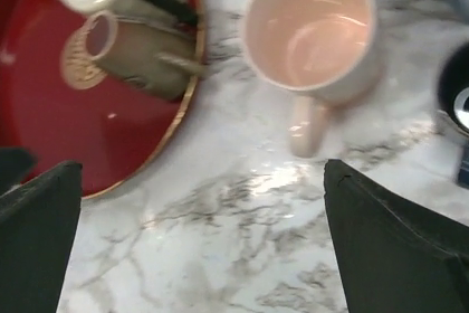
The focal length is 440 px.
(1) Please check if the fingers are aligned to the brown mug at x=153, y=58 within 2 in. Write 1 for yes and 0 for no.
Solution: 0
(2) Please check if the fingers are aligned to the pink mug at x=309, y=26 within 2 in. Write 1 for yes and 0 for no.
Solution: 0
(3) The red plate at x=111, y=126 is on the left or the right of the end effector? Use a full sentence.
Solution: From the hand's current position, the red plate is to the left.
(4) The pink mug at x=309, y=26 — how far ahead of the fingertips along the approach axis? Use a full sentence.
Solution: Measured along the approach axis, the fingertips are short of the pink mug at x=309, y=26 by 8.1 in.
(5) Report the depth value at the brown mug at x=153, y=58. Use a full sentence.
Solution: The brown mug at x=153, y=58 is at a depth of 13.9 in.
